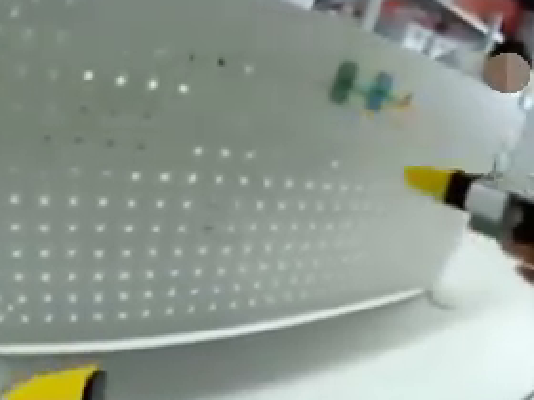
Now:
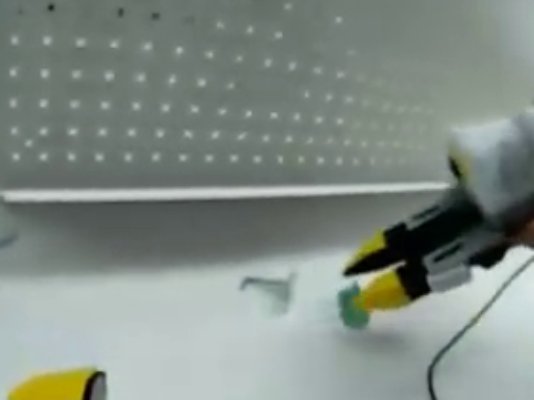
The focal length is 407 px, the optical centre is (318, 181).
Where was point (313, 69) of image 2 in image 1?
[250, 227]
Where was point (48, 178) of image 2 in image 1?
[30, 335]
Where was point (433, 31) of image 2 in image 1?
[359, 172]
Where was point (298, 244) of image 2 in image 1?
[257, 378]
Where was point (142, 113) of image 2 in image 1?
[104, 281]
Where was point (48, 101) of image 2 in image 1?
[23, 275]
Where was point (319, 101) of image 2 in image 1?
[260, 253]
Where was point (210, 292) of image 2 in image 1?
out of view
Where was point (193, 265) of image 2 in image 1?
out of view
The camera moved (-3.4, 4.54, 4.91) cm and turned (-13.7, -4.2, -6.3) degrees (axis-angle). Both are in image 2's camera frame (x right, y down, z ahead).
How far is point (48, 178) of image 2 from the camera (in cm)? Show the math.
Match in image 1: (30, 335)
Lens distortion: too large to triangulate
Depth ≈ 29.8 cm
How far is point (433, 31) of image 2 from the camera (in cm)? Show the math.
Match in image 1: (359, 172)
Lens distortion: too large to triangulate
Depth ≈ 39.1 cm
